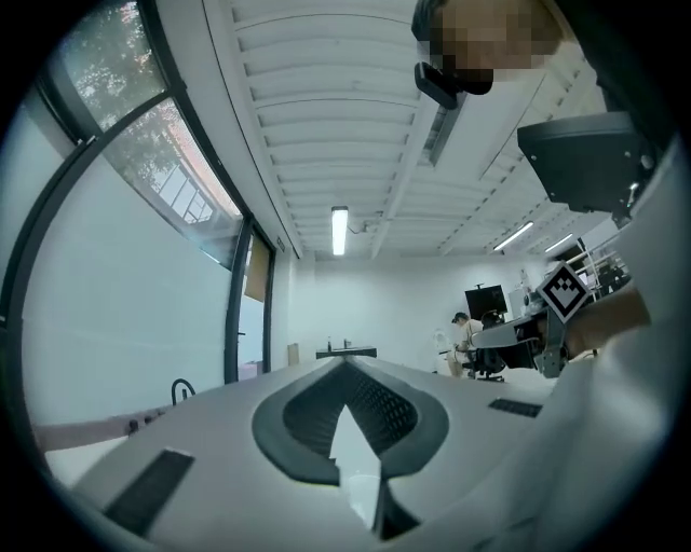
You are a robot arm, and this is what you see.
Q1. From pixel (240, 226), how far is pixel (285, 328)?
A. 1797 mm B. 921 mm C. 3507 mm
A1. A. 1797 mm

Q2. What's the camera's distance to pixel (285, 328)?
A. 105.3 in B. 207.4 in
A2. A. 105.3 in

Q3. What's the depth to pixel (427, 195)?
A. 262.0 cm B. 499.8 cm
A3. A. 262.0 cm

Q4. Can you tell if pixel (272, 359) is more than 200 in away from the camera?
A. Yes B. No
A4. B. No

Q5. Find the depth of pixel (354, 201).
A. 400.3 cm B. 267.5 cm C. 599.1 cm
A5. B. 267.5 cm

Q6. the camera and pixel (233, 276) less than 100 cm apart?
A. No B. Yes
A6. A. No

